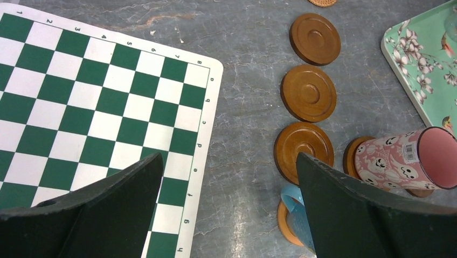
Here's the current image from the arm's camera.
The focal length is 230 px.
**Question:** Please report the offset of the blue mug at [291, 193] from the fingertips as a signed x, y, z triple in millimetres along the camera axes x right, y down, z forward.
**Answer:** 75, 60, 138

